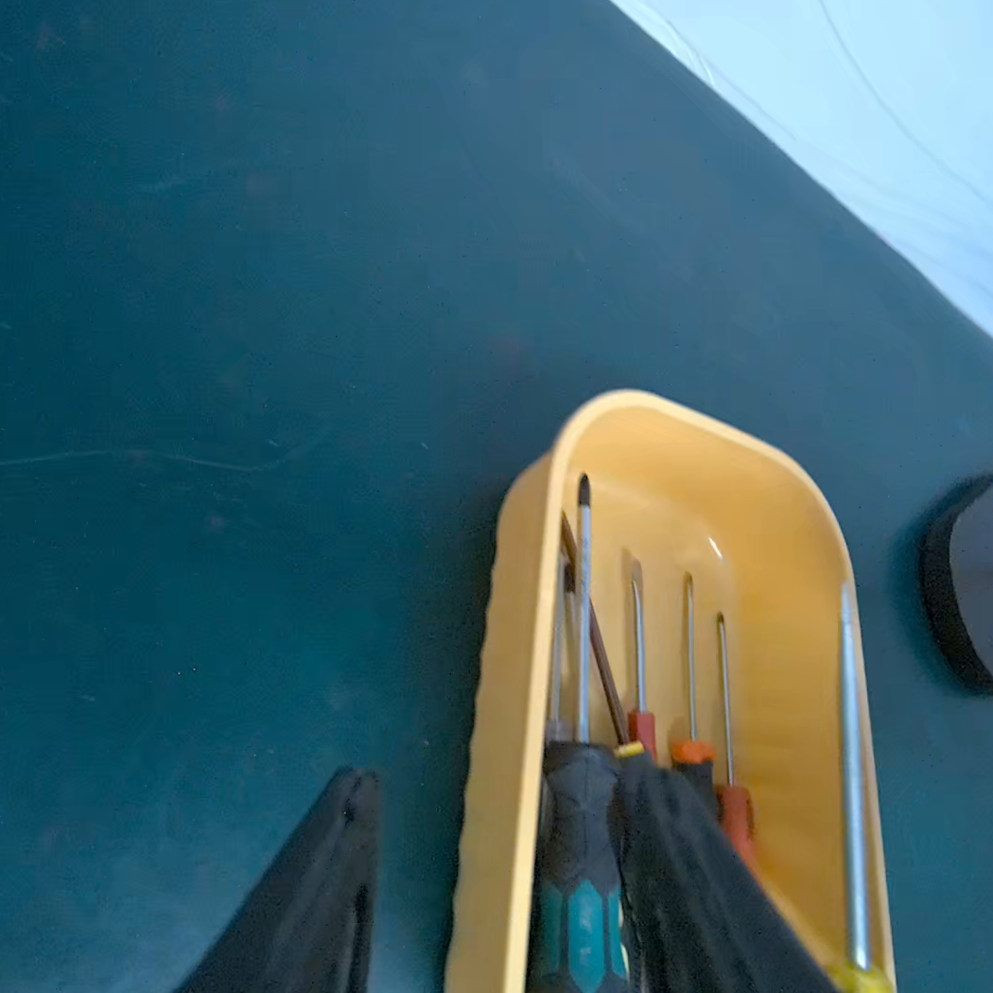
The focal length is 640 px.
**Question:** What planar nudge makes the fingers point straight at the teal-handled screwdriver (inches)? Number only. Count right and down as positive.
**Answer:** +0.8, +5.6

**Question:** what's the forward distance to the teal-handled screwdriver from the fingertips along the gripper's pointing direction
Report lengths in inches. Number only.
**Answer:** 1.7

